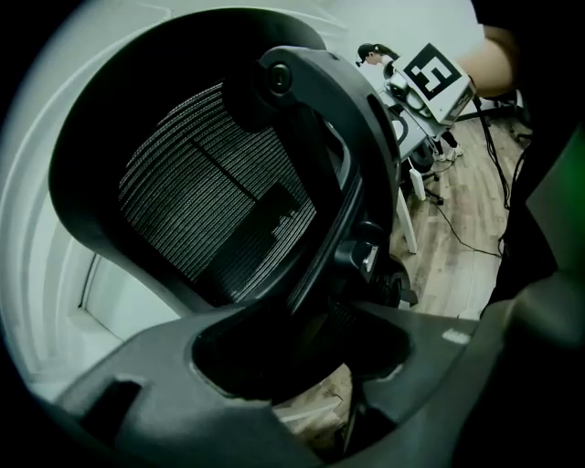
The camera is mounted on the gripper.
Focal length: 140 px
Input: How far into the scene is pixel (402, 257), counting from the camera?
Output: About 0.900 m from the camera.
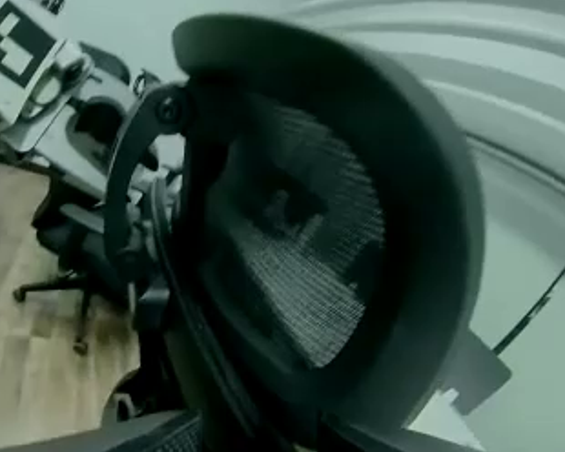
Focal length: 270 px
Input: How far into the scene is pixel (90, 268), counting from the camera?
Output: About 0.891 m from the camera.
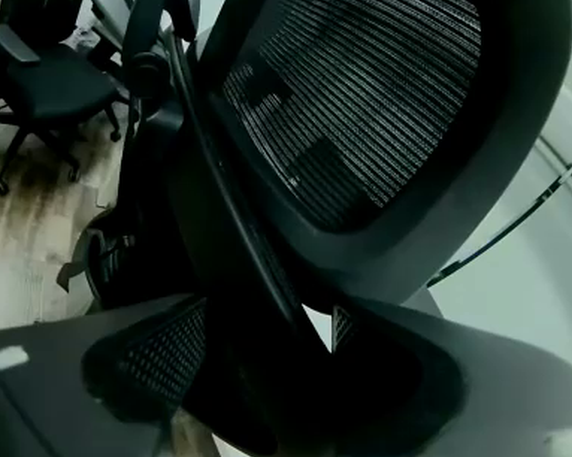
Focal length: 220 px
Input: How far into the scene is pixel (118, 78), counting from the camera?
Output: About 0.779 m from the camera.
